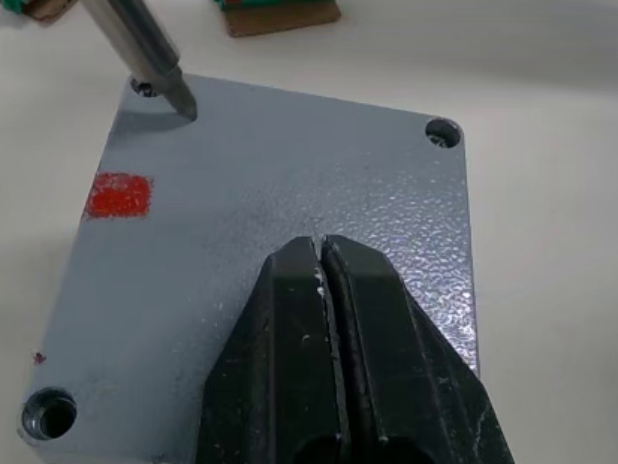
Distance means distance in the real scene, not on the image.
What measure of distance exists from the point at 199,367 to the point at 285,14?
0.15m

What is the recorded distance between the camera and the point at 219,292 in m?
0.10

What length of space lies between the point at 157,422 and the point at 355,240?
0.151ft

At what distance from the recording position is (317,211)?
0.356 ft

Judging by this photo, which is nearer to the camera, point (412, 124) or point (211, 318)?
point (211, 318)

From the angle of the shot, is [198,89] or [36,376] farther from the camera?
[198,89]

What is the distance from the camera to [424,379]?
6.4 cm

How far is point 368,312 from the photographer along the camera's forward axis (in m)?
0.07

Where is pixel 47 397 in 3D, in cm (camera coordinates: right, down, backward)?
(-3.8, 2.4, -8.4)

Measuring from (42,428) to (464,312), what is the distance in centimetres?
6.9

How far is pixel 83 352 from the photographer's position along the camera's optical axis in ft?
0.28

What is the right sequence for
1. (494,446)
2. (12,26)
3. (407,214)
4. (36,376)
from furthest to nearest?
(12,26) > (407,214) > (36,376) > (494,446)

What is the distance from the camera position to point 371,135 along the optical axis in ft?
0.39

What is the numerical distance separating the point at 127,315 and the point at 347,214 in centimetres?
4.3

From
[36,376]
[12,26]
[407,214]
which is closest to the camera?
[36,376]

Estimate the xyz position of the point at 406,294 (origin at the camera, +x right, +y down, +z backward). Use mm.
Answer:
(14, 9, -85)

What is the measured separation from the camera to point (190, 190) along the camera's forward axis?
0.10m

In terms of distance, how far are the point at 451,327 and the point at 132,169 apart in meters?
0.06

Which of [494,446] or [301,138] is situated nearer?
[494,446]

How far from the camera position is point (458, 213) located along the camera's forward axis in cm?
11.5

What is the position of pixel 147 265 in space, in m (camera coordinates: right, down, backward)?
(-0.027, 0.005, -0.096)

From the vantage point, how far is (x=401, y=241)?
0.11 m

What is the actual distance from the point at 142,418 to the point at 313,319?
0.03m
